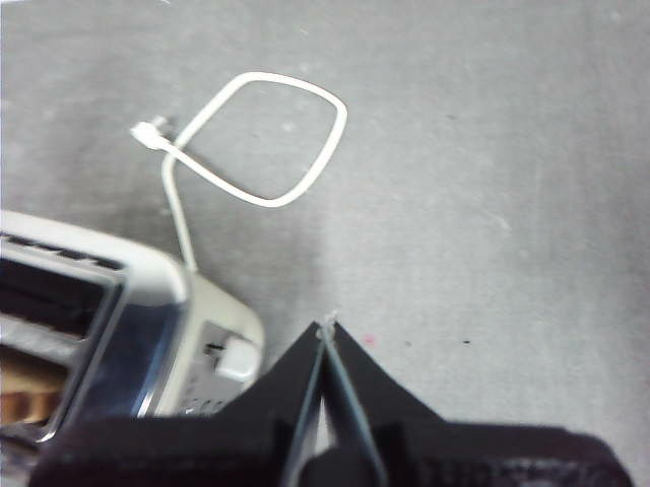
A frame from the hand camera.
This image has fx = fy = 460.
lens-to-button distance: 30.2 cm
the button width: 2.8 cm
